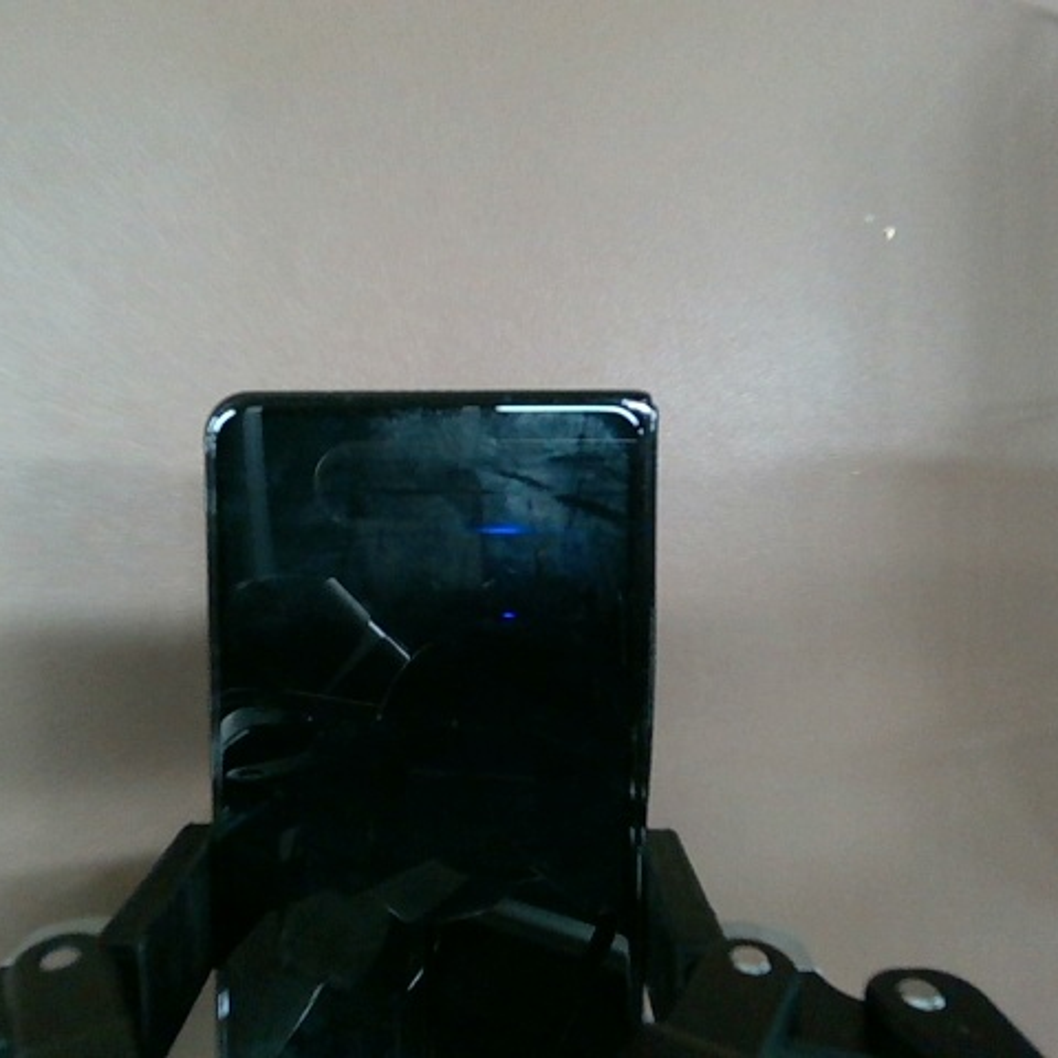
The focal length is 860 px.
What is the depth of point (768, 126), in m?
0.232
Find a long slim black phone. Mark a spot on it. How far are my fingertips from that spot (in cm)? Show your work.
Where the fingertips would meet: at (429, 861), depth ≈ 16.4 cm
Long slim black phone: at (435, 556), depth ≈ 13.2 cm
Ahead = object depth − fingertip depth = 13.2 − 16.4 = -3.2 cm
Right of the fingertips ≈ 0.3 cm
Down from the fingertips ≈ -5.9 cm
Straight-line distance = √(ahead² + right² + down²) = √((-3.2)² + 0.3² + (-5.9)²) = 6.7 cm
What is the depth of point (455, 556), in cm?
13.2
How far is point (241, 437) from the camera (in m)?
0.130
